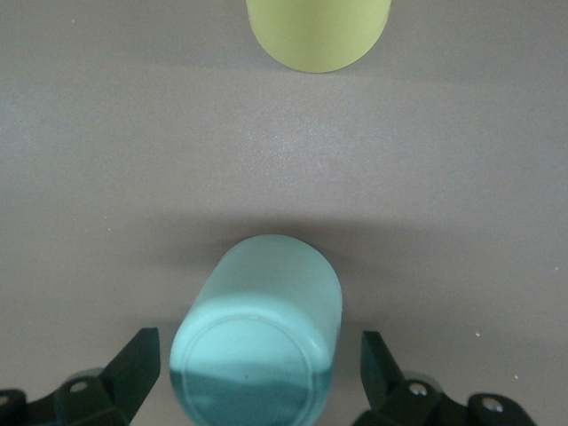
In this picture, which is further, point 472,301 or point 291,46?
point 472,301

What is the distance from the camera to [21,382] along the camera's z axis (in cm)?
21.1

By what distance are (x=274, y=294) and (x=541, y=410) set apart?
181 mm

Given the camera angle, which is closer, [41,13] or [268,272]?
[268,272]

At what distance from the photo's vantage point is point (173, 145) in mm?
194

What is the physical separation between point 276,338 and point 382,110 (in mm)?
134

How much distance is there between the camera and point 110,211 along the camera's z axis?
0.655 feet

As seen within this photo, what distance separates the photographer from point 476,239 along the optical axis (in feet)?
0.61

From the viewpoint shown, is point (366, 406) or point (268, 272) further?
point (366, 406)

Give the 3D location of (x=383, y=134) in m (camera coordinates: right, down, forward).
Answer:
(0.053, -0.043, 0.185)

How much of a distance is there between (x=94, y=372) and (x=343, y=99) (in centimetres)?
16.6

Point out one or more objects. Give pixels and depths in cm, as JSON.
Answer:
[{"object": "grey-green cup", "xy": [263, 306], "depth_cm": 11.1}, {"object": "yellow cup", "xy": [318, 31], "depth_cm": 14.9}]

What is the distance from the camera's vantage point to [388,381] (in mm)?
114

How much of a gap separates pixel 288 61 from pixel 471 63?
0.317 feet

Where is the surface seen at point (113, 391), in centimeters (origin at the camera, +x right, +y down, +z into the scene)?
(-5.7, 5.9, 11.3)

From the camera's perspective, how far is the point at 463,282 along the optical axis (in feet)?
0.61

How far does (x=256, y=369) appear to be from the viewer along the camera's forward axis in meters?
0.11

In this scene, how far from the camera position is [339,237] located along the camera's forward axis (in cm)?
19.1
